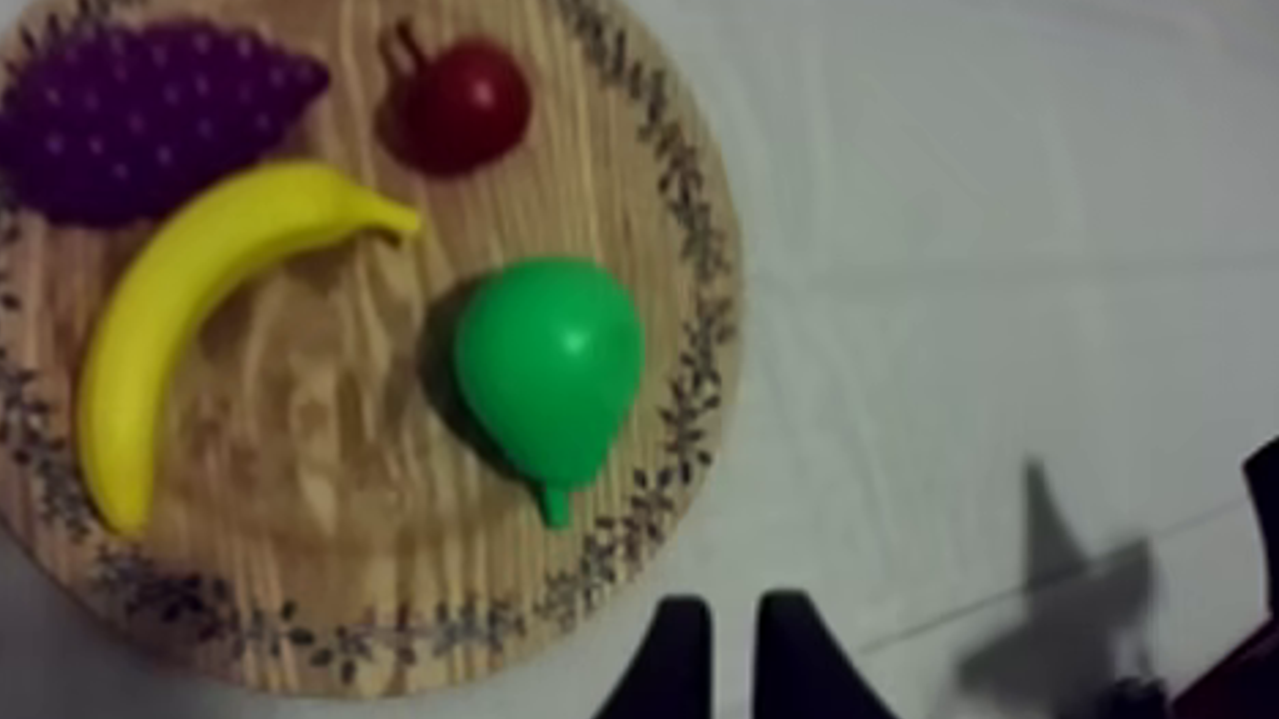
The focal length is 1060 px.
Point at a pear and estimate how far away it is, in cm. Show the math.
Pixel: (553, 334)
Opposite edges: (502, 450), (595, 264)
Size in the image = √((595 − 502)² + (450 − 264)²) = 208 px
Actual size ≈ 7.3 cm
Depth = focal length × actual size ÷ size in the image = 1060 × 7.3 ÷ 208 = 37.2 cm
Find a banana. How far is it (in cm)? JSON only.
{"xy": [285, 209], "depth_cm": 33.7}
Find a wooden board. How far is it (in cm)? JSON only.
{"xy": [348, 570], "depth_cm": 35.8}
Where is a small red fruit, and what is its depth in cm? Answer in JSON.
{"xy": [457, 121], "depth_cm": 37.1}
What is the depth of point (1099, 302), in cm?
62.3
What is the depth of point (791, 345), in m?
0.488
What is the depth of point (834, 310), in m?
0.506
